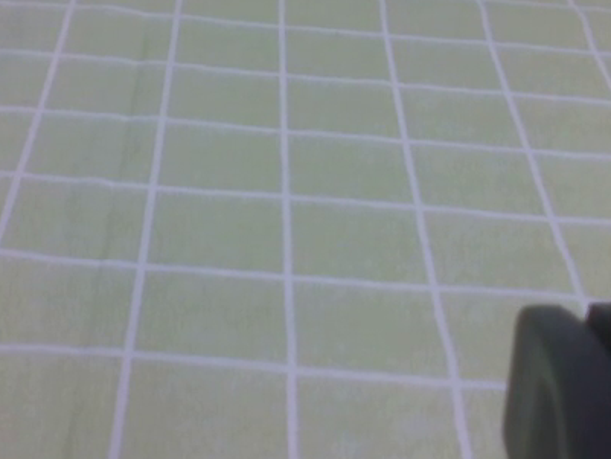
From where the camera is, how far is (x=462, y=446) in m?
0.27

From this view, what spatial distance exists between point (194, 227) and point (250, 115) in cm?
7.2

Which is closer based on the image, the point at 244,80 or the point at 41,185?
the point at 41,185

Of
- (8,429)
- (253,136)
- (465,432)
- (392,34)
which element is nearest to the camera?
(8,429)

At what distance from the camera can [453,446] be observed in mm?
273

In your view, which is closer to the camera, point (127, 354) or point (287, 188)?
point (127, 354)

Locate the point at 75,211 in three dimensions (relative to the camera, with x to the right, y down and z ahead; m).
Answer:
(-0.081, -0.006, 0.321)

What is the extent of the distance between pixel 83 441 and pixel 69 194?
103 millimetres

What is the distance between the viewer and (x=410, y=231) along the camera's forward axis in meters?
0.34

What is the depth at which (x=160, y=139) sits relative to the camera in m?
0.36

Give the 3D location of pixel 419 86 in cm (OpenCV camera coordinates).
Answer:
(5.0, -6.2, 40.6)

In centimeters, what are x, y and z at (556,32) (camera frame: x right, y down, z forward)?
(12.0, -9.4, 45.3)

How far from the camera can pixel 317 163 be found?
14.11 inches

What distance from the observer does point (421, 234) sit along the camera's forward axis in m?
0.34

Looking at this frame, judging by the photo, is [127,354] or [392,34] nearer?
[127,354]

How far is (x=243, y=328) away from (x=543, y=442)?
0.626 ft

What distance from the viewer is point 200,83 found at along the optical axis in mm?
387

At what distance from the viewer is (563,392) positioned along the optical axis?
97mm

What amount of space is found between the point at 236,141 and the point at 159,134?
31 millimetres

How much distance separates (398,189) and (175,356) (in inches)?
4.59

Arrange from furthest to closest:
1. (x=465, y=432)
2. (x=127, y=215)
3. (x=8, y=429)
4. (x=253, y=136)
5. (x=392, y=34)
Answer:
1. (x=392, y=34)
2. (x=253, y=136)
3. (x=127, y=215)
4. (x=465, y=432)
5. (x=8, y=429)

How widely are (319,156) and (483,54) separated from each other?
0.12 meters

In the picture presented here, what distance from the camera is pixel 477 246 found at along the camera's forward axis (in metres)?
0.34
